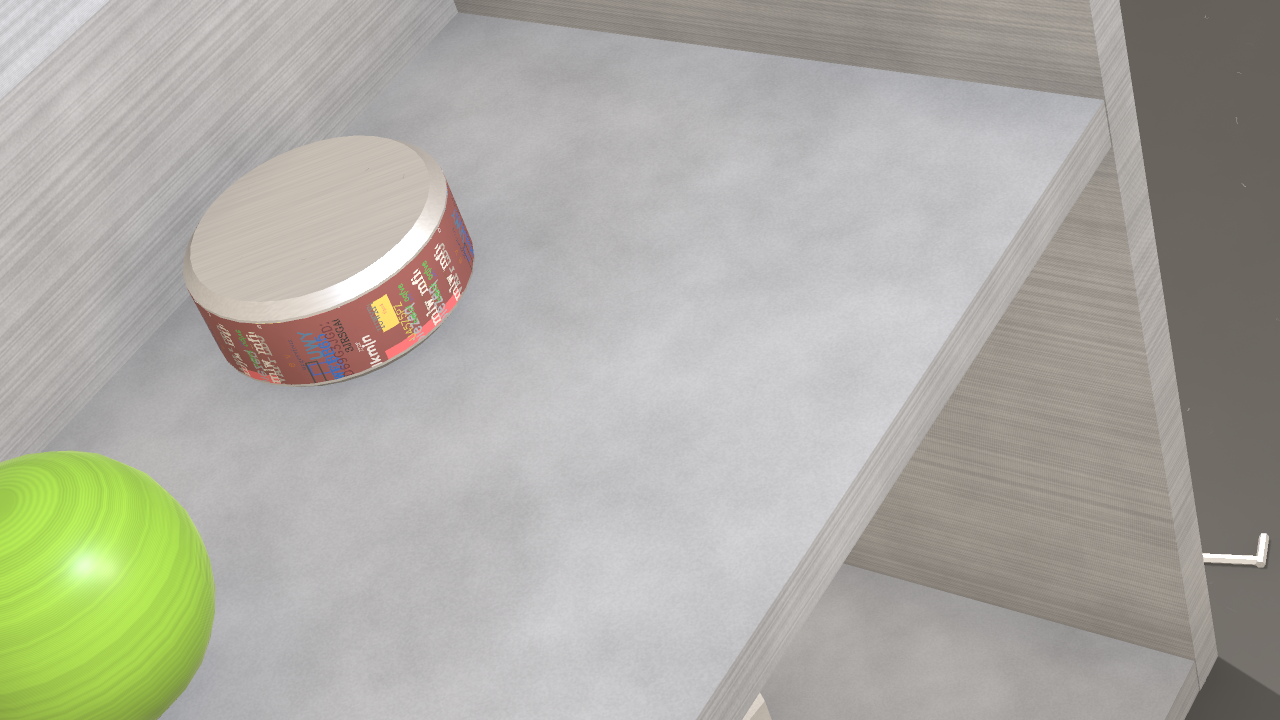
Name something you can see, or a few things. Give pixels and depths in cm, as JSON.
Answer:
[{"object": "hex key", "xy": [1242, 559], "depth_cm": 88.3}]

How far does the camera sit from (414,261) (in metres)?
0.646

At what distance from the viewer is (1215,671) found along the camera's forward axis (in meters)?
0.852

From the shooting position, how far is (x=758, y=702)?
0.851 metres

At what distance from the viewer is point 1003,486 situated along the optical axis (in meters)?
0.823

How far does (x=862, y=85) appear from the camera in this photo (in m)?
0.700

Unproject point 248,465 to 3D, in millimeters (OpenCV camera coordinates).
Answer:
(-115, 31, 645)

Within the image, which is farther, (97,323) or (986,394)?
(986,394)

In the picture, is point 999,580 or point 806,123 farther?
point 999,580

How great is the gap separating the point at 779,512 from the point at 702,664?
0.168 feet

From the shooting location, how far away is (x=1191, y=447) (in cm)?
93.9

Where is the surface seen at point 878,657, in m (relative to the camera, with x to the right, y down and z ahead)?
(0.095, 0.119, 0.878)

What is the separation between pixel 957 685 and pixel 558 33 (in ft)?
0.978

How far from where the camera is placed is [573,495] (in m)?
0.599

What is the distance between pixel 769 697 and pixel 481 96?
27.8cm

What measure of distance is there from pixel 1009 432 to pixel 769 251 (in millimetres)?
184

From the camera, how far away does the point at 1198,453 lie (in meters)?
0.935
